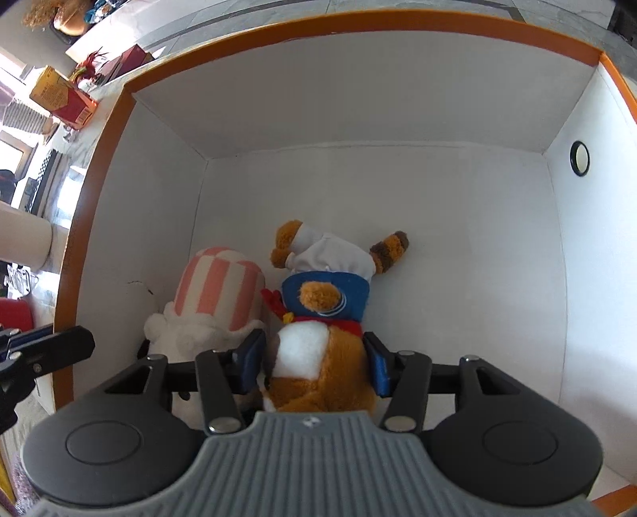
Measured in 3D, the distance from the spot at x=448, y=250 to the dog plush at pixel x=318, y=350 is 12 cm.
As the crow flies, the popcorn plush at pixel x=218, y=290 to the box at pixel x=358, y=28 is 15 cm.
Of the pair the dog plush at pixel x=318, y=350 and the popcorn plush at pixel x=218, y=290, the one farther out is the popcorn plush.
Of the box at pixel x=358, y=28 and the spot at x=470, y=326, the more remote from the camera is the spot at x=470, y=326.
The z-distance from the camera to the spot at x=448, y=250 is 18 cm.
